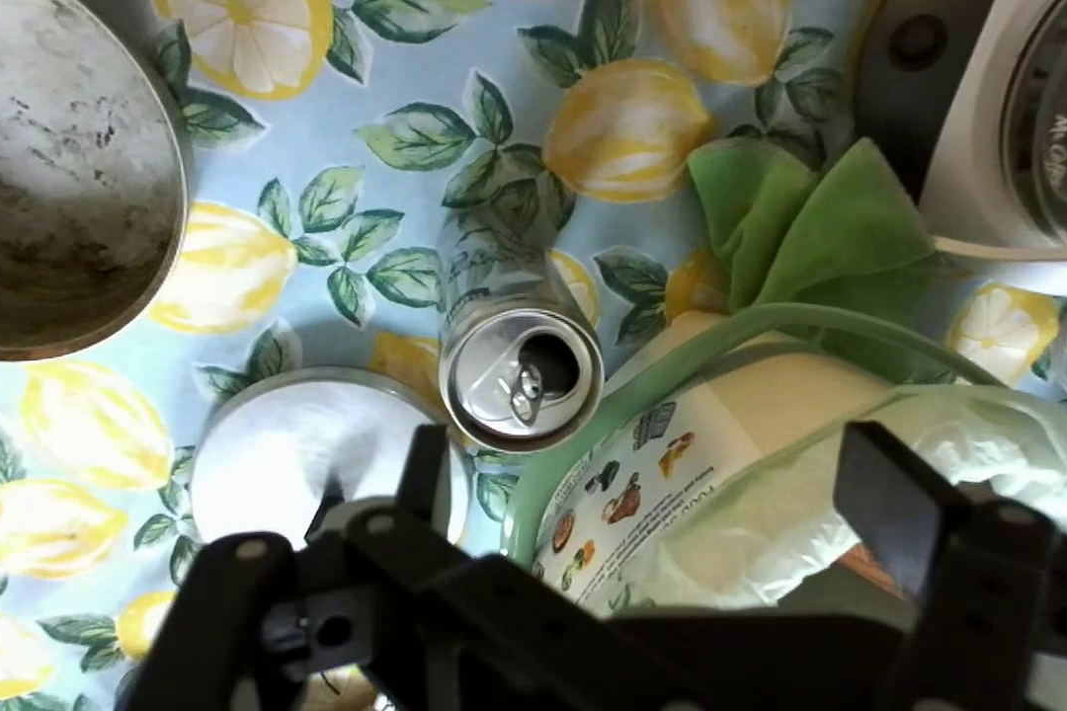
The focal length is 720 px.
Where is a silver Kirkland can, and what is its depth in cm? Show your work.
Pixel: (519, 361)
Edges: (439, 330), (591, 329)
Size in pixels = √((591 − 439)² + (330 − 329)²) = 152 px
True size ≈ 5.0 cm
Distance from the camera = focal length × true size / size in pixels = 720 × 5.0 / 152 = 23.7 cm
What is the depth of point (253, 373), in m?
0.389
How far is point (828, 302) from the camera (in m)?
0.384
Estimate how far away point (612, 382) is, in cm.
39.9
